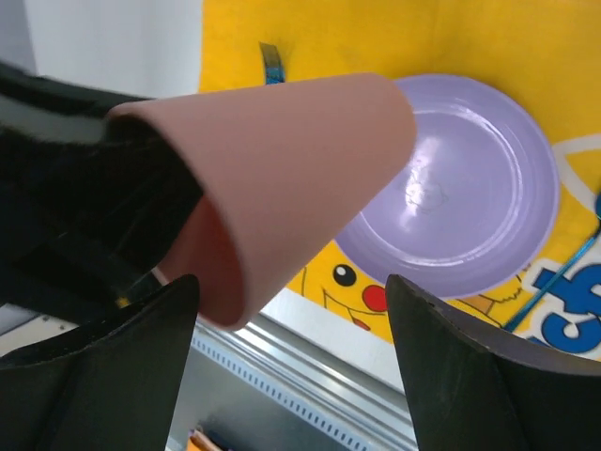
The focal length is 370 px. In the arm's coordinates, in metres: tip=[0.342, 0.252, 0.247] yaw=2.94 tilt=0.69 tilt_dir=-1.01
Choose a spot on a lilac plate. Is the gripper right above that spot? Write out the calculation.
Lilac plate: at (466, 215)
Spot straight below the gripper: (416, 168)
Gap right in the image ≈ 0.048 m
Gap up in the image ≈ -0.036 m
Image right, in the arm's axes = (cos(yaw), sin(yaw)) = (cos(2.94), sin(2.94)) = (-0.980, 0.200)
Image up, in the arm's axes = (-sin(yaw), cos(yaw)) = (-0.200, -0.980)
Move = gap right × image right + gap up × image up = 0.048 × (-0.980, 0.200) + (-0.036) × (-0.200, -0.980) = (-0.040, 0.045) m
Target = tip + move = (0.342, 0.252) + (-0.040, 0.045) = (0.302, 0.297) m
Length of the move = √((-0.040)² + 0.045²) = 0.060 m
Lined up (within 0.02 m)? 0.060 ≥ 0.02, so no
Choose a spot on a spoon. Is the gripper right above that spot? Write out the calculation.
Spoon: at (512, 323)
Spot straight below the gripper: (416, 168)
Gap right in the image ≈ 0.105 m
Gap up in the image ≈ -0.137 m
Image right, in the arm's axes = (cos(yaw), sin(yaw)) = (cos(2.94), sin(2.94)) = (-0.980, 0.200)
Image up, in the arm's axes = (-sin(yaw), cos(yaw)) = (-0.200, -0.980)
Move = gap right × image right + gap up × image up = 0.105 × (-0.980, 0.200) + (-0.137) × (-0.200, -0.980) = (-0.075, 0.155) m
Target = tip + move = (0.342, 0.252) + (-0.075, 0.155) = (0.267, 0.407) m
Length of the move = √((-0.075)² + 0.155²) = 0.172 m
Lined up (within 0.02 m)? 0.172 ≥ 0.02, so no
